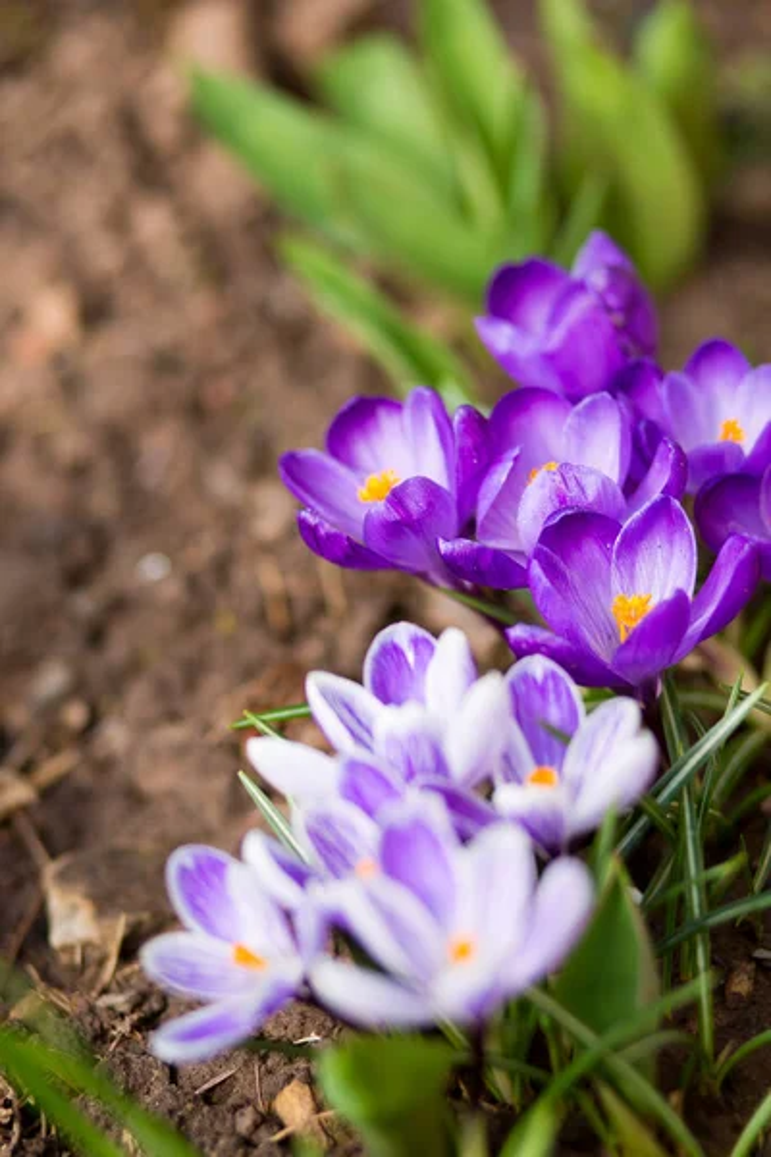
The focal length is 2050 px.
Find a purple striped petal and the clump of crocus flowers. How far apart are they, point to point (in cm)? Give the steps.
Purple striped petal: at (554, 922), depth ≈ 35.5 cm
Clump of crocus flowers: at (450, 737), depth ≈ 38.9 cm
Gap in the image plane ≈ 3.4 cm
Depth gap = 38.9 − 35.5 = 3.4 cm
Straight-line distance = √(gap in the image plane² + depth gap²) = √(3.4² + 3.4²) = 4.8 cm
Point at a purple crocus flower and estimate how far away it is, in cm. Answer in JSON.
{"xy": [451, 926], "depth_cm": 36.4}
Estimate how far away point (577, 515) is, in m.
0.425
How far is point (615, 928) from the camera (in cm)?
38.6
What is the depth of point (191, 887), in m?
0.395
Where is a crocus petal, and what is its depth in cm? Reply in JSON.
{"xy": [218, 1024], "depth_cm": 37.0}
